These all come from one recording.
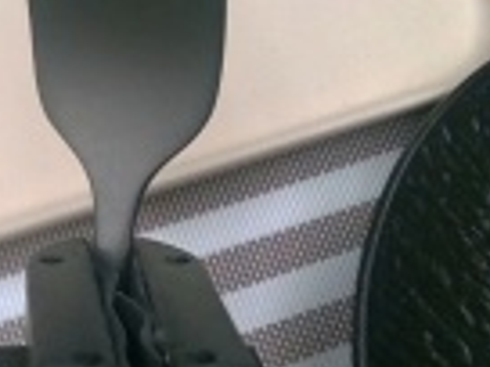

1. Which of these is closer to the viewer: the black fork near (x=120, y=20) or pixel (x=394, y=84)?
The black fork near (x=120, y=20), I think.
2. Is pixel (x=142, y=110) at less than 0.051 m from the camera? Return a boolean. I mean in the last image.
false
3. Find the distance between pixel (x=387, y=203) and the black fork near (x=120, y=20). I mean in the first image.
It's about 0.122 m.
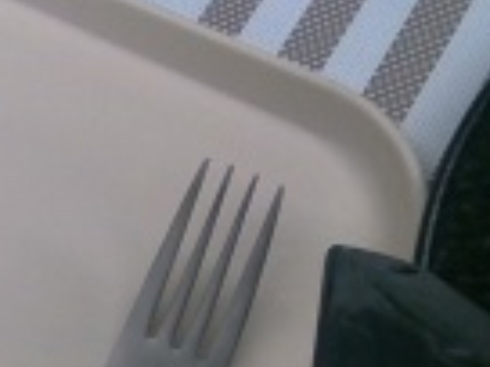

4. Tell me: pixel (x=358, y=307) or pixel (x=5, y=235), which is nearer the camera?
Should be pixel (x=358, y=307).
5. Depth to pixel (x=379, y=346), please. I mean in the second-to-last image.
Roughly 0.193 m.
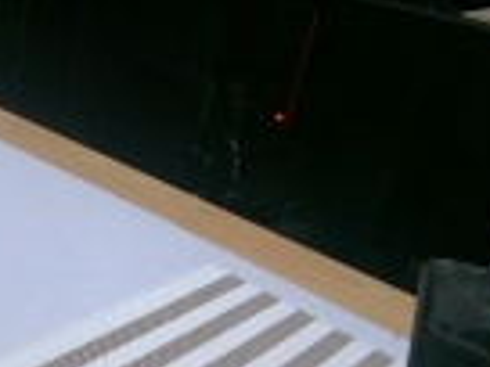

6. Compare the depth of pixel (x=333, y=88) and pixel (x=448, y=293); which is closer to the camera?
Pixel (x=448, y=293) is closer.
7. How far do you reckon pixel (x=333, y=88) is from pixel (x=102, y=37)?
Approximately 0.579 m.
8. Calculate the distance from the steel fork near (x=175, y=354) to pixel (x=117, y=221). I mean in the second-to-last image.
Around 0.035 m.
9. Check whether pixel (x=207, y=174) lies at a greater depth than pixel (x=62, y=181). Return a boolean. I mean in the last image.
true
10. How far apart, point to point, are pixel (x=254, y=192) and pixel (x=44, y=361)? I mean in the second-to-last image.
Best guess: 0.062 m.
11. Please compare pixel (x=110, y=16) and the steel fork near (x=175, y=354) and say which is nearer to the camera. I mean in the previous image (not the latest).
Going with the steel fork near (x=175, y=354).
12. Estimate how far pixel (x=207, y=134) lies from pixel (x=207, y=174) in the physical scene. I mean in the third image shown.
approx 0.119 m
